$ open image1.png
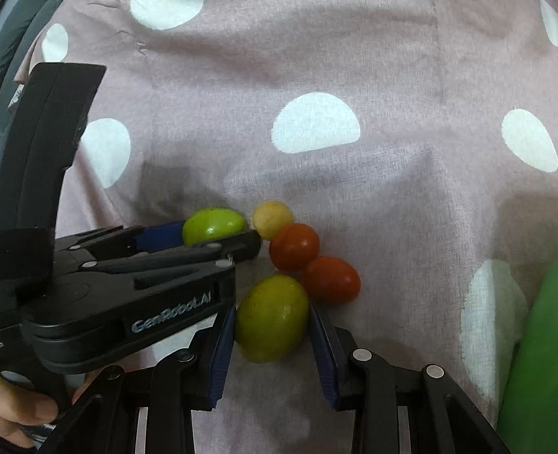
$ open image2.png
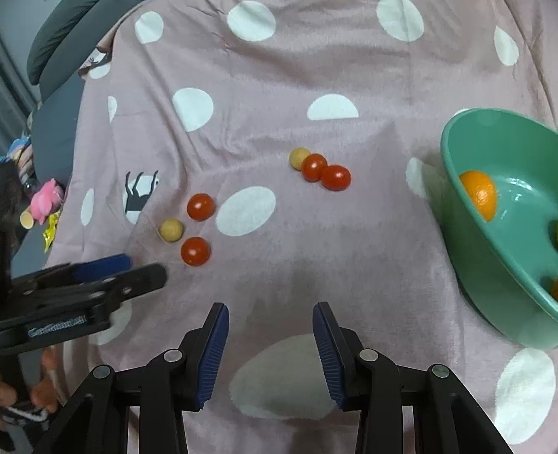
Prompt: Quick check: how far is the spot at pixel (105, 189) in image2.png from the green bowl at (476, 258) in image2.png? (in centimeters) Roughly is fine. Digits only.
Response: 46

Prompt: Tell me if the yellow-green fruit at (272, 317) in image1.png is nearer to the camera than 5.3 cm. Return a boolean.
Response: false

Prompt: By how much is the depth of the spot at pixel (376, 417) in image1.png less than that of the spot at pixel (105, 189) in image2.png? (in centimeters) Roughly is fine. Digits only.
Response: 29

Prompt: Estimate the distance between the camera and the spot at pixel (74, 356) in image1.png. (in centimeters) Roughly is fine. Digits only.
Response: 5

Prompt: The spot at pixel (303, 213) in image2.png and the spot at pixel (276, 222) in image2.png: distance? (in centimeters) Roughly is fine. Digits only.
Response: 3

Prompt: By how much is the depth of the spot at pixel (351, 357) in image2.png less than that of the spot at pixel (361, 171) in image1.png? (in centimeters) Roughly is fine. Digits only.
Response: 7

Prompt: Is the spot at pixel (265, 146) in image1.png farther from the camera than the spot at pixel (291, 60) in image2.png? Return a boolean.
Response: false

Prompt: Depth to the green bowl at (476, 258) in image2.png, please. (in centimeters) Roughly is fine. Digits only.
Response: 10

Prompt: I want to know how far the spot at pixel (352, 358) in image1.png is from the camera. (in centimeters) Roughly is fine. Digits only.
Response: 7

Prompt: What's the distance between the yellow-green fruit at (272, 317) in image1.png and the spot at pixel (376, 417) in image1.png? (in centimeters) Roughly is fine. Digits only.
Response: 7

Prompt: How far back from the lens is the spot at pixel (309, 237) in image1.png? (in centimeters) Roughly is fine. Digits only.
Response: 14

